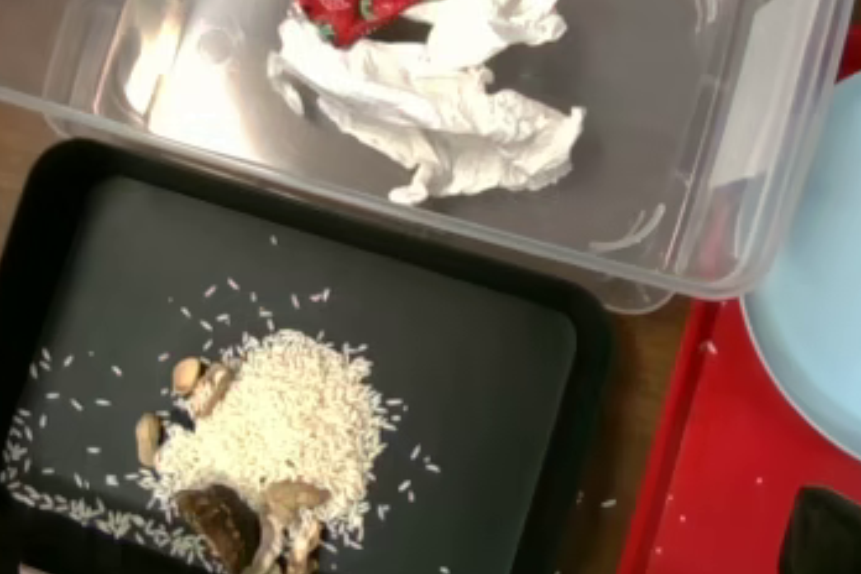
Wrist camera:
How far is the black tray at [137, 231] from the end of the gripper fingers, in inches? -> About 12.8 inches.
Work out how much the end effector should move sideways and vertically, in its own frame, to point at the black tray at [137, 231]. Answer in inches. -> 5.1 inches left, 3.7 inches down.
